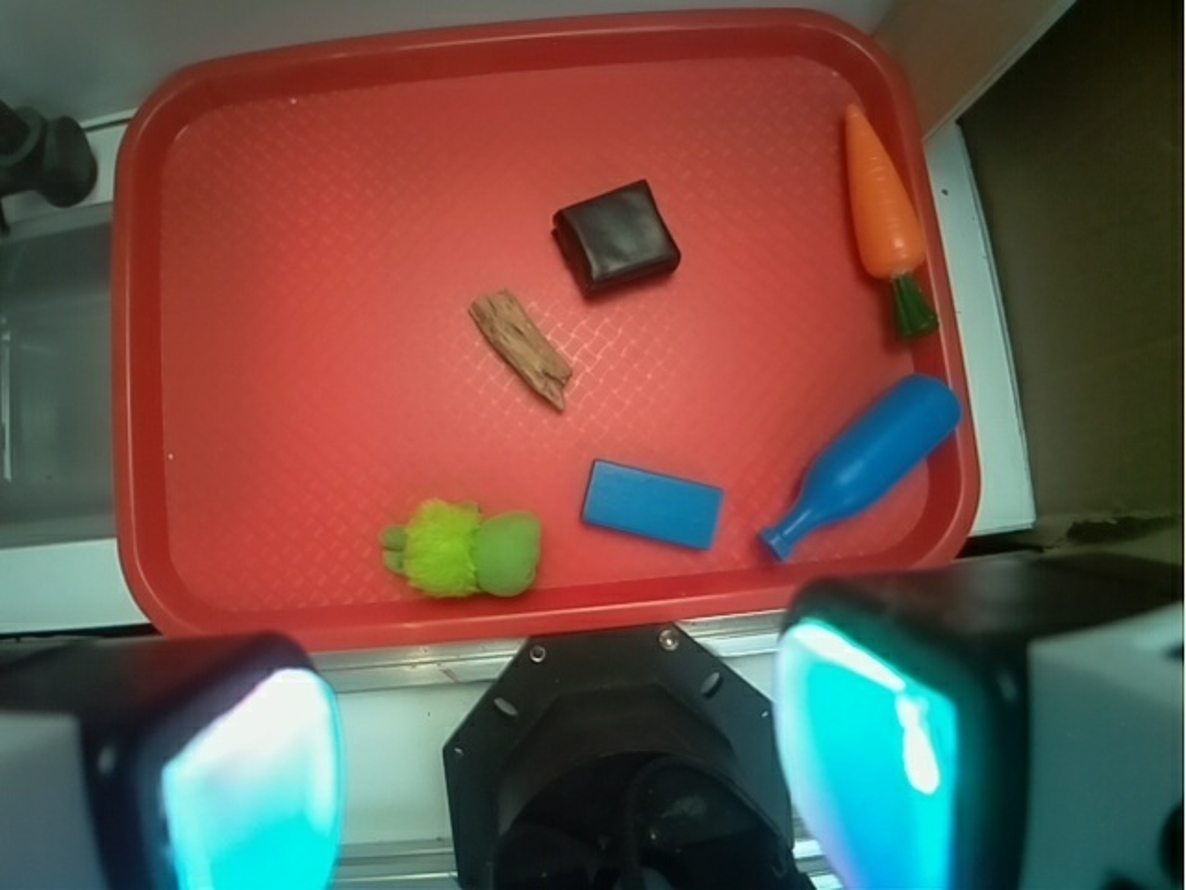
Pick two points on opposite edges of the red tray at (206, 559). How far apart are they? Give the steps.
Real size ≈ 42.2 cm
Edge pixels: (113, 368), (948, 287)
Size in pixels = √((948 - 113)² + (368 - 287)²) = 839 px
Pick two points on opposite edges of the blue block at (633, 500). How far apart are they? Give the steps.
Real size ≈ 6.5 cm
Edge pixels: (586, 489), (718, 521)
Size in pixels = √((718 - 586)² + (521 - 489)²) = 136 px
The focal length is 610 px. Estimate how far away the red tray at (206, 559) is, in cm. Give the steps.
Distance = focal length × real size / size in pixels = 610 × 42.2 / 839 = 30.7 cm
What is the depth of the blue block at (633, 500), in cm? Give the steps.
Distance = focal length × real size / size in pixels = 610 × 6.5 / 136 = 29.2 cm
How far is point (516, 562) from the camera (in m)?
0.276
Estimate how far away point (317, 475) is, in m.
0.305
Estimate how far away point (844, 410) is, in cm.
31.4
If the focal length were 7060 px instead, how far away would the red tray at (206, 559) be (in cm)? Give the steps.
Distance = focal length × real size / size in pixels = 7060 × 42.2 / 839 = 355.1 cm
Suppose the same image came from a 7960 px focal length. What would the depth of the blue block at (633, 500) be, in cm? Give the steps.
Distance = focal length × real size / size in pixels = 7960 × 6.5 / 136 = 380.4 cm
